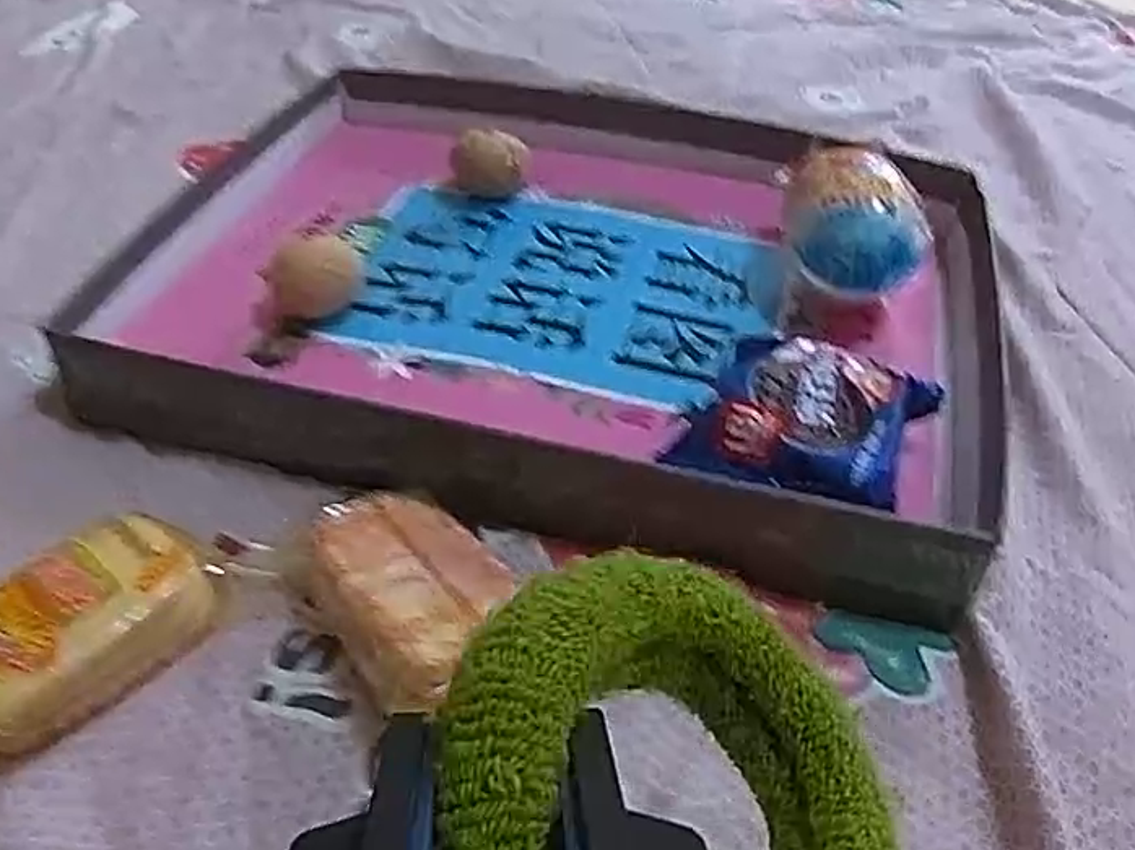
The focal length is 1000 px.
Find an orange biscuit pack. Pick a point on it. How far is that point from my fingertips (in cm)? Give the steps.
Where the fingertips would meet: pixel (510, 759), depth ≈ 12.9 cm
Orange biscuit pack: pixel (405, 590), depth ≈ 22.9 cm
Ahead = object depth - fingertip depth = 22.9 - 12.9 = 10.0 cm
Right of the fingertips ≈ -2.3 cm
Down from the fingertips ≈ -1.2 cm
Total distance = √(ahead² + right² + down²) = √(10.0² + (-2.3)² + (-1.2)²) = 10.3 cm
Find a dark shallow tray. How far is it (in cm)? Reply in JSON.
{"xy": [511, 470], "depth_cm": 27.1}
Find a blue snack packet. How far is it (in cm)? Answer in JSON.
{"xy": [812, 403], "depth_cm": 27.6}
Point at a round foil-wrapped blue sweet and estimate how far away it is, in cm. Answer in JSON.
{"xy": [857, 229], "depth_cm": 32.0}
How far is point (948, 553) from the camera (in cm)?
24.0
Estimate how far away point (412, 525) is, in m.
0.25
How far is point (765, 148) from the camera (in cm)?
41.2
